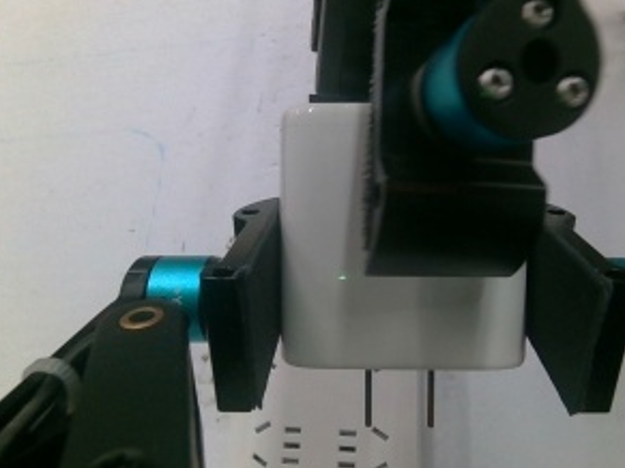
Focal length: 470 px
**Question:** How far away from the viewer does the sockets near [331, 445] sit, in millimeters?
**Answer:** It's about 204 mm away.

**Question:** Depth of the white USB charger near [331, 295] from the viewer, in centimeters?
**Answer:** 9.3 cm or so.

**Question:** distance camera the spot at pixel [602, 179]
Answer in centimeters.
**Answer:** Roughly 24.0 cm from the viewpoint.

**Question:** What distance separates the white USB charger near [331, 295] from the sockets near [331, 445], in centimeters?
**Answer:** Estimated: 13.8 cm.

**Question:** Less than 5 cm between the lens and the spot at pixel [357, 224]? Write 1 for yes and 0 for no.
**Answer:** 0

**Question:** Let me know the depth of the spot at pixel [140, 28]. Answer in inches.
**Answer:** About 14.6 in from the camera.

